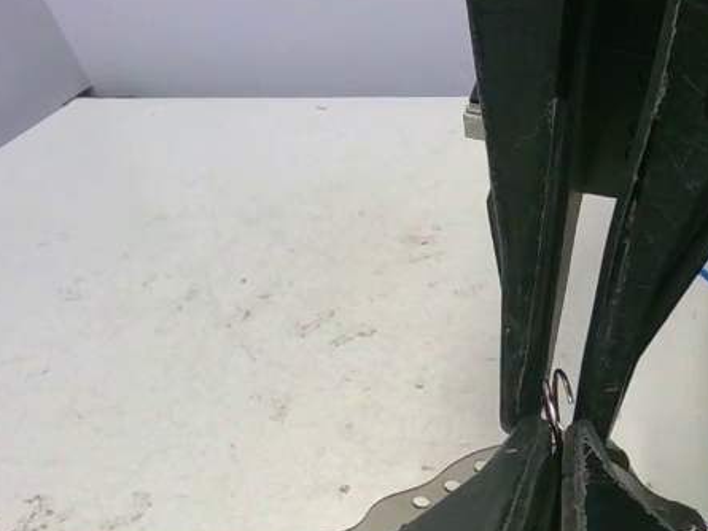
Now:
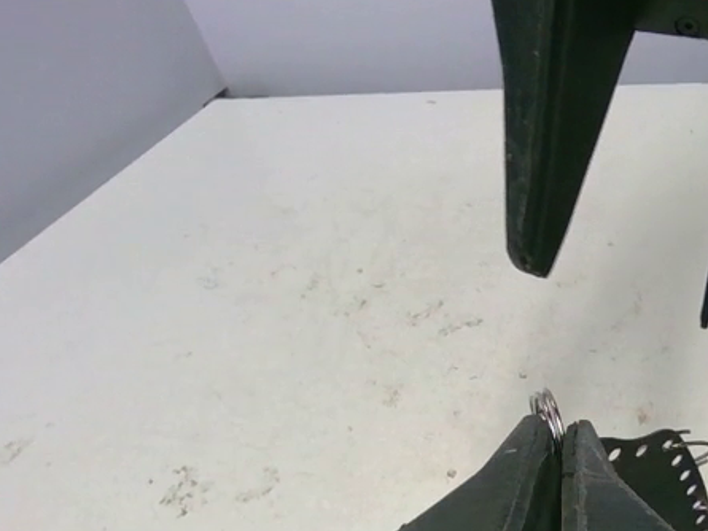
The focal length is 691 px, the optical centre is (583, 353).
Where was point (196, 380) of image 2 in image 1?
[54, 400]
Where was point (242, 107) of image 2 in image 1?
[109, 107]
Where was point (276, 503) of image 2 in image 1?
[147, 529]
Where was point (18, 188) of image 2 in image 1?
out of view
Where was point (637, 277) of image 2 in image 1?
hidden
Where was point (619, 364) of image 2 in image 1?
hidden
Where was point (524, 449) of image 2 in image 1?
on the gripper
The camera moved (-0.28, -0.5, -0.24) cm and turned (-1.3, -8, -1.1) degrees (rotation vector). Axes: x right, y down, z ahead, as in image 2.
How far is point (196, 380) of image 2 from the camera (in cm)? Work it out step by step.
Same point in image 1: (54, 400)
Lens distortion: too large to triangulate
Estimated depth ≈ 45.8 cm
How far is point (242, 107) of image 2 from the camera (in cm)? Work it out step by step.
Same point in image 1: (109, 107)
Lens distortion: too large to triangulate
Estimated depth ≈ 79.6 cm
